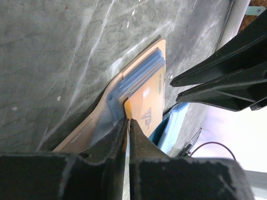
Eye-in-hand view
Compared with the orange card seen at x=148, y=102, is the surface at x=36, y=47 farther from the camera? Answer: no
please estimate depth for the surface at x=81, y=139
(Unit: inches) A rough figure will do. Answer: 5 inches
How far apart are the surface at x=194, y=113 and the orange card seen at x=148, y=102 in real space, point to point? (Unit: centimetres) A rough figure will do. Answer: 39 centimetres
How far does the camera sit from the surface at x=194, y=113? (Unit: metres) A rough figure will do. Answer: 0.52 metres
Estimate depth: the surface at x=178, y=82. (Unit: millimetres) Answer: 188 millimetres
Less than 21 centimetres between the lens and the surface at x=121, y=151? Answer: yes
